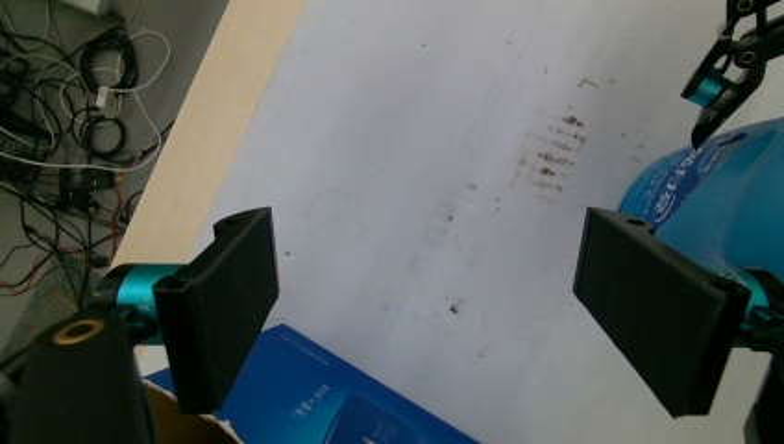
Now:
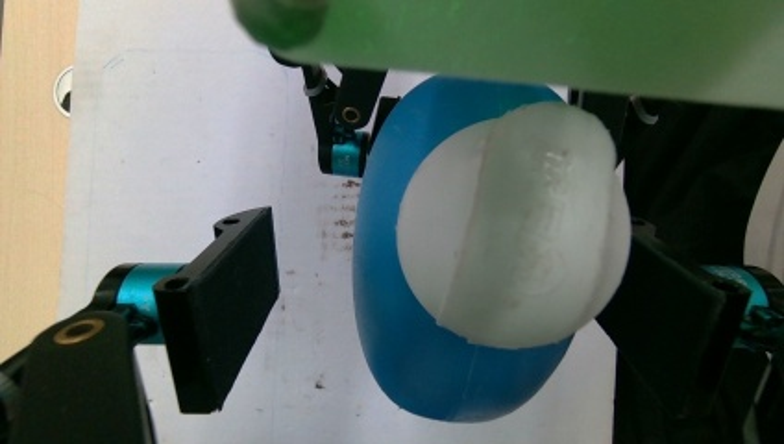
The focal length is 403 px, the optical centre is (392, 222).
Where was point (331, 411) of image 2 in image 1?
[456, 340]
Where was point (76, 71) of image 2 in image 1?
out of view
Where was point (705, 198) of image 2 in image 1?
out of view
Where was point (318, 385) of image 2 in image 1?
[454, 309]
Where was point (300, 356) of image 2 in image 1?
[447, 272]
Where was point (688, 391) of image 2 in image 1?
on the gripper
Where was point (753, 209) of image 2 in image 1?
out of view
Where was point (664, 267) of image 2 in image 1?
on the gripper
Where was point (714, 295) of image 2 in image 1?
on the gripper
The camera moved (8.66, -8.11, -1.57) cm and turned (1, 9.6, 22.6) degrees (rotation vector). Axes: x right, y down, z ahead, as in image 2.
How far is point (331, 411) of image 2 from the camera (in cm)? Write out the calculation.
Same point in image 1: (456, 340)
Lens distortion: small
With the camera's turn undone = (456, 340) rotated by (-1, -9.6, -22.6) degrees = (431, 325)
Parallax in x = 431 - 331 = 100 px
Pixels from centre = 431 - 392 = 39 px
Depth = (focal length * move right - pixels from centre * move ahead) / parallax = (403 * 8.66 - 39 * (-1.57)) / 100 = (3489.98 - (-61.23)) / 100 = 3551.21 / 100 = 35.5 cm
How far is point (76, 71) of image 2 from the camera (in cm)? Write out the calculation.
Same point in image 1: out of view, so can't triangulate
Depth by eye ~ 36.8 cm
